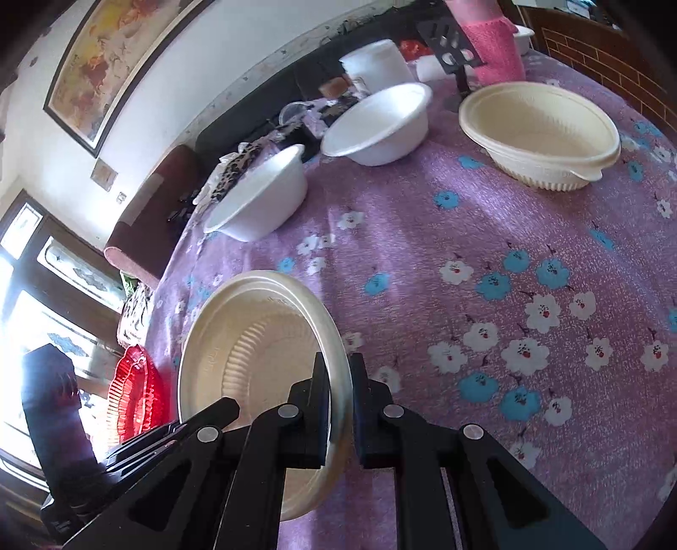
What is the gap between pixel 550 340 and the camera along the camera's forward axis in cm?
10.7

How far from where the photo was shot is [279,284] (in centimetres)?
13.2

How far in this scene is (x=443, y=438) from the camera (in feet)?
0.22

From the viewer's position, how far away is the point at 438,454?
0.205 feet

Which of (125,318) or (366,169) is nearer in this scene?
(366,169)

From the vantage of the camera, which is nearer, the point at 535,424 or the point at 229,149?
the point at 535,424

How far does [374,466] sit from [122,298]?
3632 millimetres

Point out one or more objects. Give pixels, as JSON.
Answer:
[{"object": "smaller cream bowl", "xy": [541, 135]}]

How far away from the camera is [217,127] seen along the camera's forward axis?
4.115ft

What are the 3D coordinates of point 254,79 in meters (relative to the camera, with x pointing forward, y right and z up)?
(1.155, -0.497, 1.319)

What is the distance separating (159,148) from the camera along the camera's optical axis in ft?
4.84

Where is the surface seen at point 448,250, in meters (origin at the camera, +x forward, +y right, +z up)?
(0.170, 0.081, 0.030)

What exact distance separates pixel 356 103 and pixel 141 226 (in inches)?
54.31

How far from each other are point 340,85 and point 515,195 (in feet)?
0.83

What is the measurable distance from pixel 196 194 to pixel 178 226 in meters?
0.24

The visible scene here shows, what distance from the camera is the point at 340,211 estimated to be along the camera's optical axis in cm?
24.9

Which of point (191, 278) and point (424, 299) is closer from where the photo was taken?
point (424, 299)

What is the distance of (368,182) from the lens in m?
0.25
